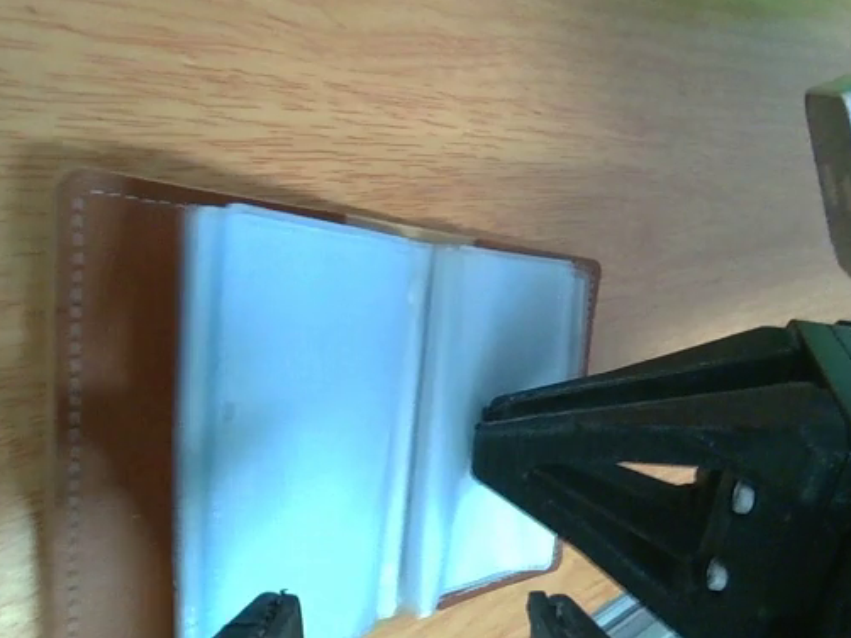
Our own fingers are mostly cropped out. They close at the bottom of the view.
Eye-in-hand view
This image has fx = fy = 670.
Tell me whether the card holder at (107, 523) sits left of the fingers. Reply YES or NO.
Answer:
YES
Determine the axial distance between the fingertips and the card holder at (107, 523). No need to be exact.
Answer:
Around 1 in
